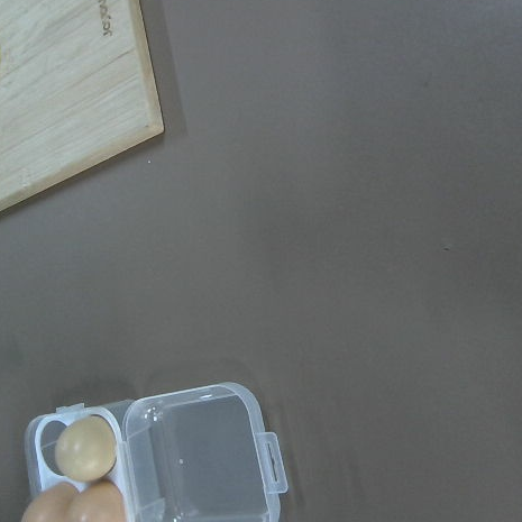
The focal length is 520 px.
### How far is it from the box located at (198, 457) over to the egg located at (85, 449)? Round it. Don't use digits.
eight centimetres

### Can the hand, opened 2 centimetres, get around the egg located at (85, 449)? Yes or no?
no

